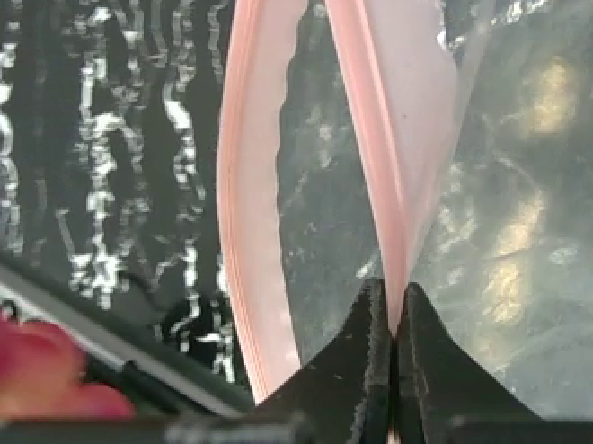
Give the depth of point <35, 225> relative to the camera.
64cm

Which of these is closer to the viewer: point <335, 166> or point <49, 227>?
point <335, 166>

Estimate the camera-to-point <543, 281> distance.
32cm

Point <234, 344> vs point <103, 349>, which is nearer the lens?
point <234, 344>

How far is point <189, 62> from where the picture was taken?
48cm

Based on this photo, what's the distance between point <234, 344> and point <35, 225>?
24cm

